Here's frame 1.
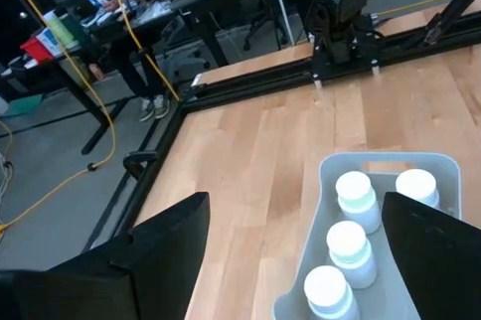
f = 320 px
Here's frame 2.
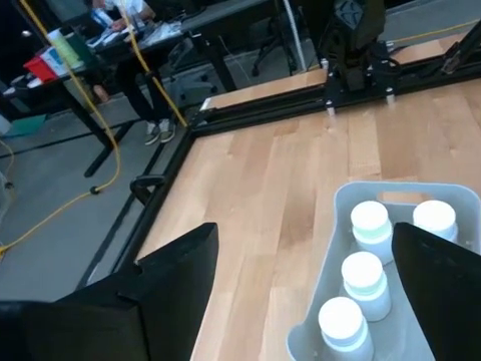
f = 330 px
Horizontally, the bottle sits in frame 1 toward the right.
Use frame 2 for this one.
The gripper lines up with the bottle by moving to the right.
